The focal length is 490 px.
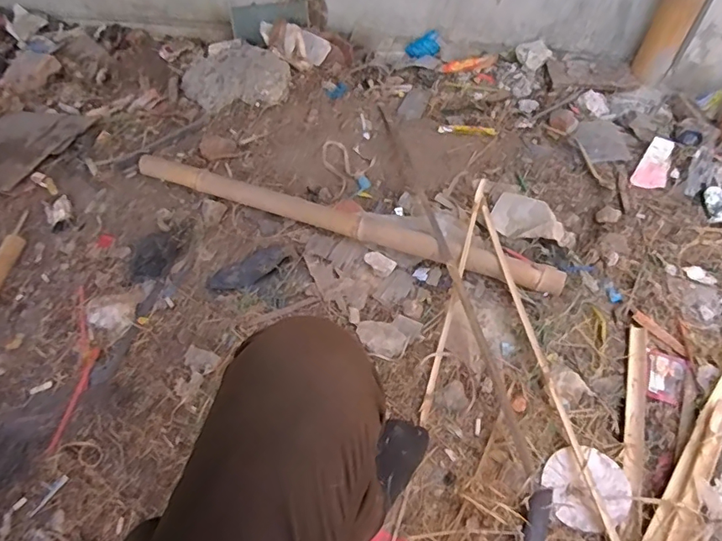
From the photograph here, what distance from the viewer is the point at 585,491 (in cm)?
74.9

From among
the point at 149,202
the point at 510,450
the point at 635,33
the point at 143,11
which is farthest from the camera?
the point at 143,11

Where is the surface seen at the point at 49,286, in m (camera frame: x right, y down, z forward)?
(-0.643, 0.032, 1.009)

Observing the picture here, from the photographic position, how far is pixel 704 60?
1.179 meters

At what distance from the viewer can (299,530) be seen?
1.151ft

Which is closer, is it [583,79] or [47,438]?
[47,438]

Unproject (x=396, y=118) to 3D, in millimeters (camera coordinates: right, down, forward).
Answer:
(92, -391, 1255)

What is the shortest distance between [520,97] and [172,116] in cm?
91.8

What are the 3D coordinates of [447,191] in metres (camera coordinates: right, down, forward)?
(0.198, -0.181, 1.114)

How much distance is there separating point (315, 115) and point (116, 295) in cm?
64.2

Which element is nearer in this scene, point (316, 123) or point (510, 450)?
point (510, 450)

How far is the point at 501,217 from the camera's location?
1.034 meters

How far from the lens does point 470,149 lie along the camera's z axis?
3.897ft

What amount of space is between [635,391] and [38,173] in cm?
135.9

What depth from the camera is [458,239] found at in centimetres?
99.8

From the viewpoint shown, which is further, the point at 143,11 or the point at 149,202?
the point at 143,11

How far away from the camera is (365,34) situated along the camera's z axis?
141.8cm

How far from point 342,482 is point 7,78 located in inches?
63.01

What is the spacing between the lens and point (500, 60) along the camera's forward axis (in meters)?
1.334

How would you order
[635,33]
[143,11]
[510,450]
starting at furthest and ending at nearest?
[143,11]
[635,33]
[510,450]

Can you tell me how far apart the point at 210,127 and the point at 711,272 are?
3.860 feet

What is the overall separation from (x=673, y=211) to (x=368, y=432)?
973 millimetres

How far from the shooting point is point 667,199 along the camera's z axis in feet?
3.502
